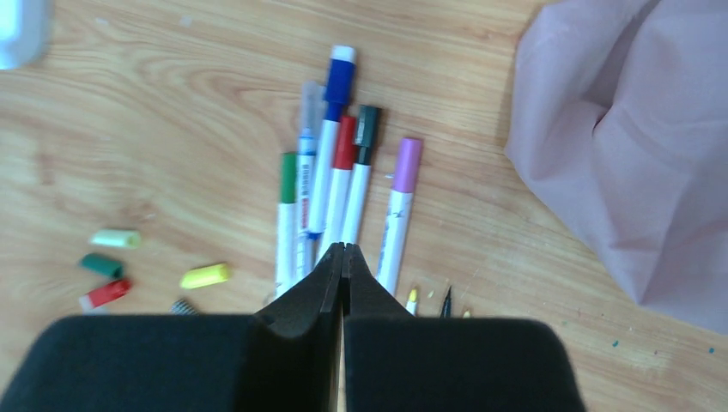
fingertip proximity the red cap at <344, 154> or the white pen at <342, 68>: red cap
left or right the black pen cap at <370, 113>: right
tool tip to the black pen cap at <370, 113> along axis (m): 0.091
